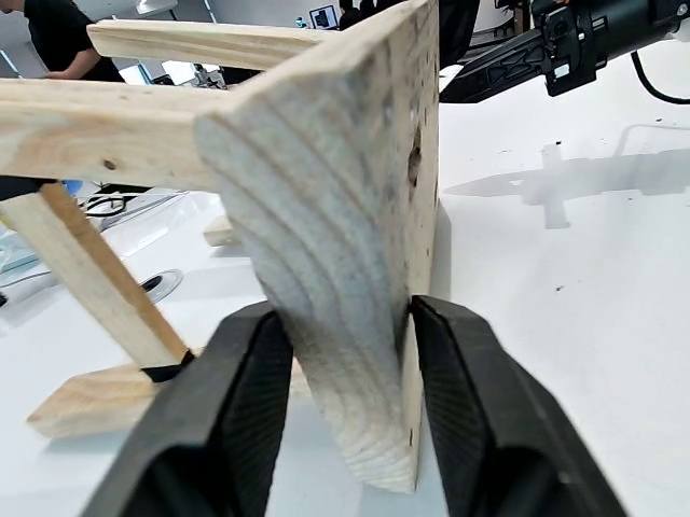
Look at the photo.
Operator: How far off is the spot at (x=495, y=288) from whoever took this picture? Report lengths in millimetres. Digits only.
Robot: 199
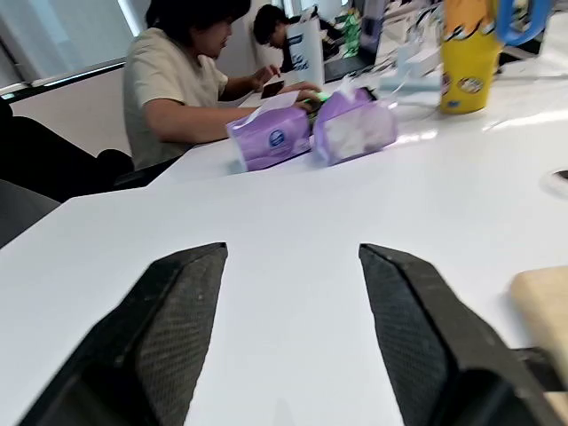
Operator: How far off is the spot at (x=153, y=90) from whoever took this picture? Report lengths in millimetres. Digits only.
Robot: 705
